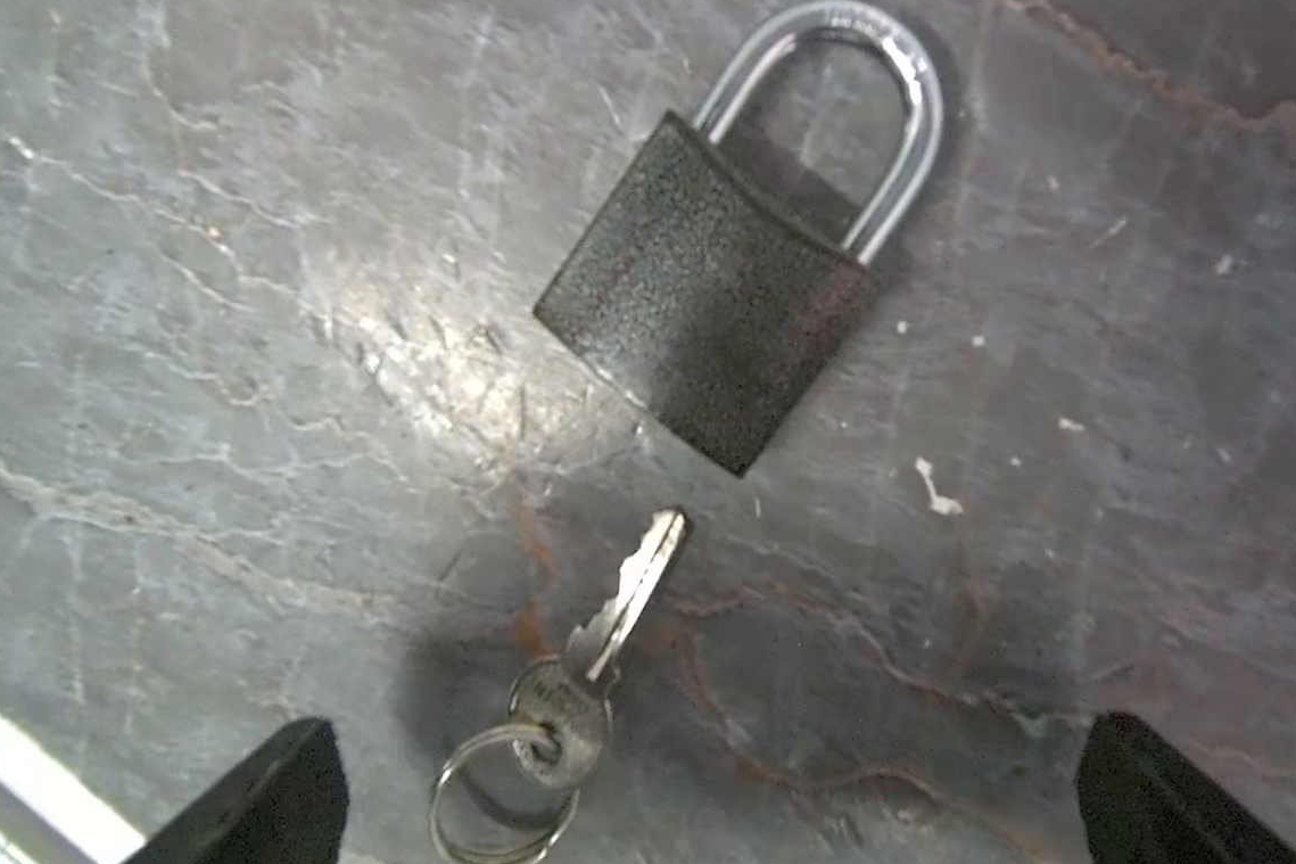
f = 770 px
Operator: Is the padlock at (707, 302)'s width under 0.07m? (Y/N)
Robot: Y
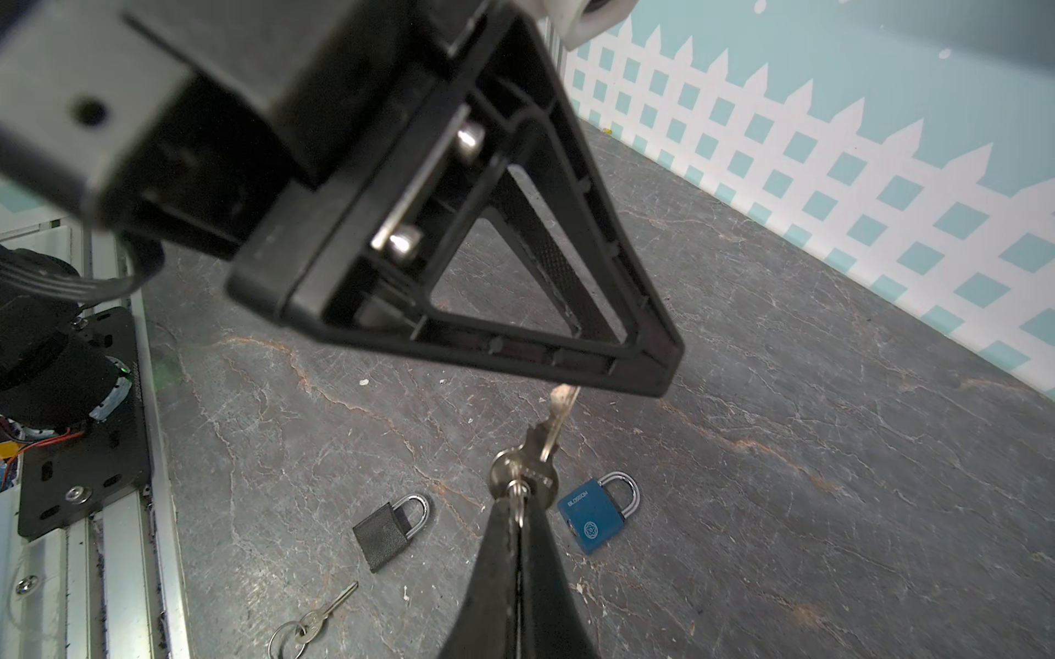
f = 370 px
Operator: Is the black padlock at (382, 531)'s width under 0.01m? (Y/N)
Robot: N
